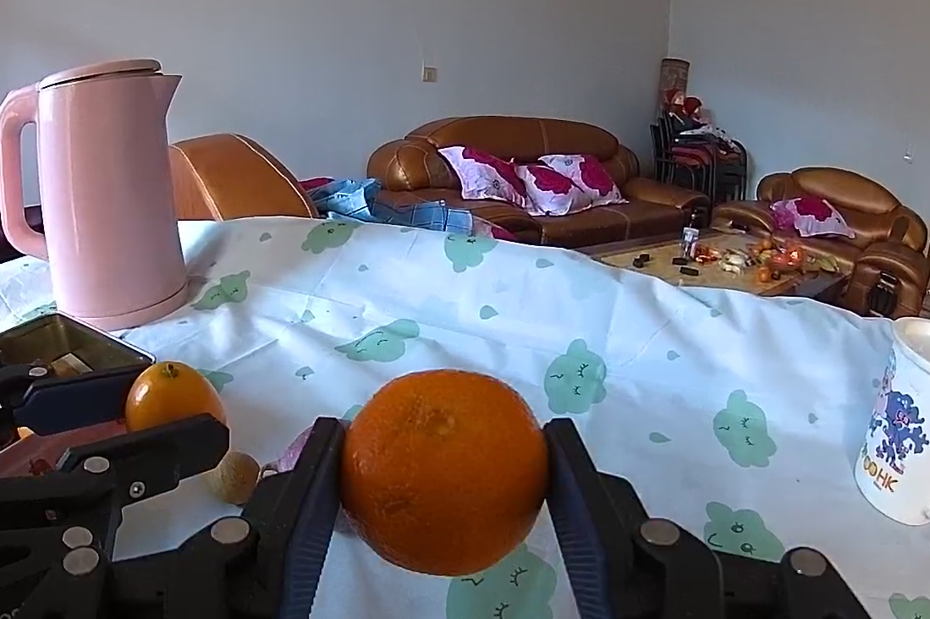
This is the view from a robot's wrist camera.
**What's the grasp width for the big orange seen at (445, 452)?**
4.3 cm

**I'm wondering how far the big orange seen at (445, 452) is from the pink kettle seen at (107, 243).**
40.2 cm

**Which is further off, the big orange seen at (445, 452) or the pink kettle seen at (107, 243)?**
The pink kettle

